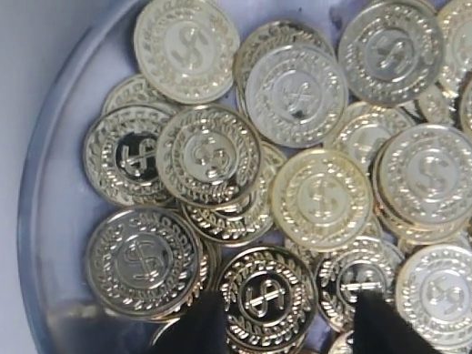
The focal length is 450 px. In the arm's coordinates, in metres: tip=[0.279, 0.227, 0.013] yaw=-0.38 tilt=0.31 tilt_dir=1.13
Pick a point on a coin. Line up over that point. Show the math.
Coin: at (186, 41)
Going straight down, the gripper lands at: (289, 300)
Error right in the picture ≈ -0.034 m
Error up in the picture ≈ 0.081 m
Picture right, in the arm's axes = (cos(yaw), sin(yaw)) = (cos(-0.38), sin(-0.38)) = (0.929, -0.371)
Picture up, in the arm's axes = (-sin(yaw), cos(yaw)) = (0.371, 0.929)
Move = error right × picture right + error up × picture up = -0.034 × (0.929, -0.371) + 0.081 × (0.371, 0.929) = (-0.002, 0.088) m
Goal = tip + move = (0.279, 0.227) + (-0.002, 0.088) = (0.277, 0.315) m
Distance to move = √((-0.002)² + 0.088²) = 0.088 m
Lined up before the move (within 0.02 m)? 0.088 ≥ 0.02, so no
